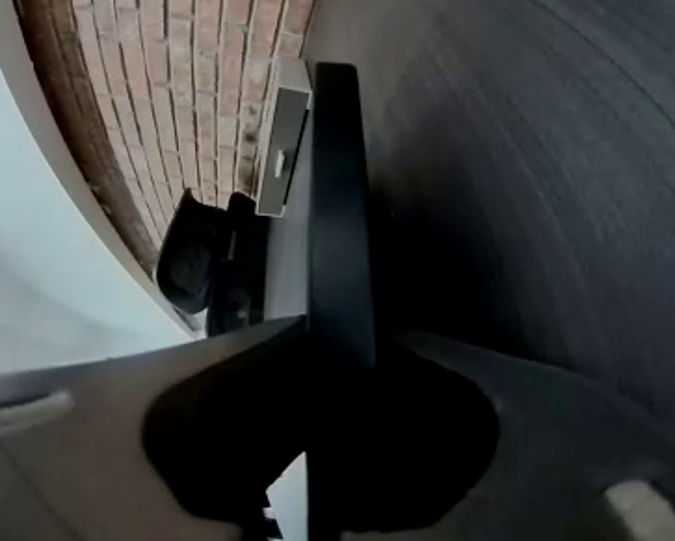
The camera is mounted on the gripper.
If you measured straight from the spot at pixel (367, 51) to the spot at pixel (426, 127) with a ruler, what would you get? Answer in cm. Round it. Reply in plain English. The vector from the spot at pixel (367, 51) to the spot at pixel (426, 127) has a length of 10 cm.
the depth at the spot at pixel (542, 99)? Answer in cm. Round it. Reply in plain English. The spot at pixel (542, 99) is at a depth of 5 cm.
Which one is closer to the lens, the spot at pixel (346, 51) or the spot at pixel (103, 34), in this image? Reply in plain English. Depth-wise, of the spot at pixel (346, 51) and the spot at pixel (103, 34), the nearer is the spot at pixel (346, 51).
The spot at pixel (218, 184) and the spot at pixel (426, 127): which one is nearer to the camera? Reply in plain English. Of the spot at pixel (426, 127) and the spot at pixel (218, 184), the one nearer the lens is the spot at pixel (426, 127).
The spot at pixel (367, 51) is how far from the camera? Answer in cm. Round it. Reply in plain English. Along the camera's viewing axis, the spot at pixel (367, 51) is 14 cm out.
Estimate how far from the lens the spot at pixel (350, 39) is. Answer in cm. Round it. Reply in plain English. Looking through the camera, the spot at pixel (350, 39) is about 18 cm away.
